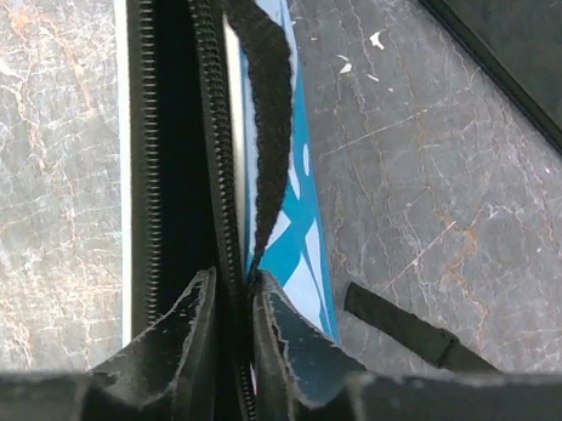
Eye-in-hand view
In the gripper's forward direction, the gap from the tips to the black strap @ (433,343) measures 7 centimeters.
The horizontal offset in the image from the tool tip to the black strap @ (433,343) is 12 centimeters to the right.
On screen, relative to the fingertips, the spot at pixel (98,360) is lower.
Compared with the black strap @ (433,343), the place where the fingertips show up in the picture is higher.
